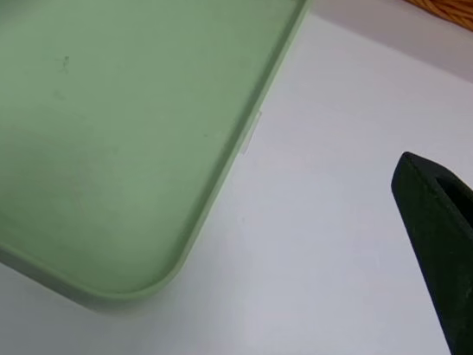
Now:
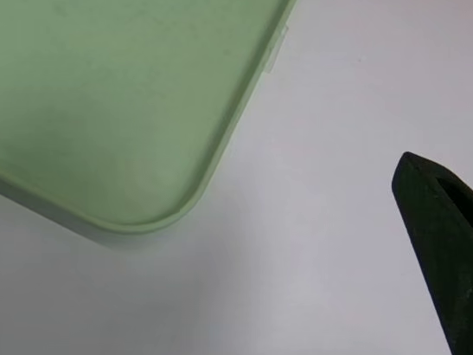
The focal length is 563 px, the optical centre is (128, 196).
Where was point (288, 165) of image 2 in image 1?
[260, 239]
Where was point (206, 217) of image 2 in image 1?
[185, 286]
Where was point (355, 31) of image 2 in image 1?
[321, 118]
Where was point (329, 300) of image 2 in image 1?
out of view
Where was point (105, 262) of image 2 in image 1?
[93, 327]
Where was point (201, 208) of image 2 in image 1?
[181, 277]
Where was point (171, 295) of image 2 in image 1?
out of view
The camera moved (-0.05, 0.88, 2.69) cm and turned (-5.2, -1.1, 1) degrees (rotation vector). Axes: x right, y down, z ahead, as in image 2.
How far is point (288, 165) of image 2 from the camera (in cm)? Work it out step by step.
In image 1: (260, 239)
Lens distortion: small
With the camera's turn undone = (260, 239) rotated by (5.2, 1.1, -1) degrees = (271, 185)
Disparity in y = 185 - 165 = 20 px
Pixels from centre = 185 - 196 = -11 px
Depth = (focal length · move down - pixels from centre · move ahead) / disparity = (563 · 0.88 - (-11) · 2.69) / 20 = (495.44 - (-29.59)) / 20 = 525.03 / 20 = 26.3 cm
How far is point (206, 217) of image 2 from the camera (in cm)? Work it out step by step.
In image 1: (185, 286)
Lens distortion: small
With the camera's turn undone = (185, 286) rotated by (5.2, 1.1, -1) degrees = (196, 233)
Disparity in y = 233 - 217 = 16 px
Pixels from centre = 233 - 196 = 37 px
Depth = (focal length · move down - pixels from centre · move ahead) / disparity = (563 · 0.88 - 37 · 2.69) / 16 = (495.44 - 99.53) / 16 = 395.91 / 16 = 24.7 cm
